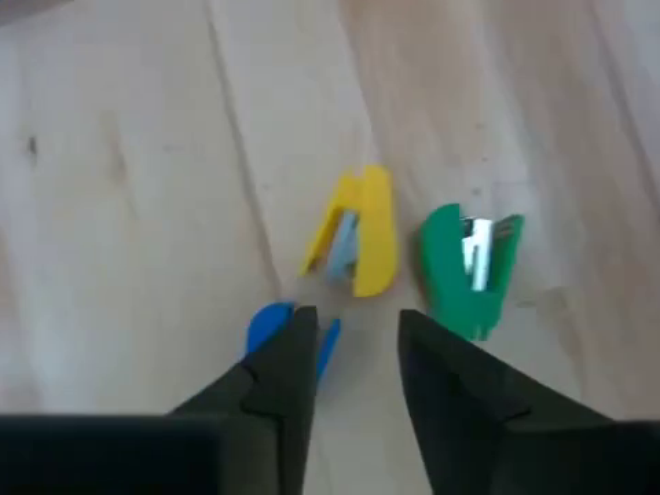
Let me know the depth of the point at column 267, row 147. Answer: 152 mm
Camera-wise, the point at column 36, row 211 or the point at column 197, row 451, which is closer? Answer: the point at column 197, row 451
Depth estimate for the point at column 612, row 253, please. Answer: 139 mm
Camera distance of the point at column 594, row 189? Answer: 140 mm
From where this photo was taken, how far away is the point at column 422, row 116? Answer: 147 mm
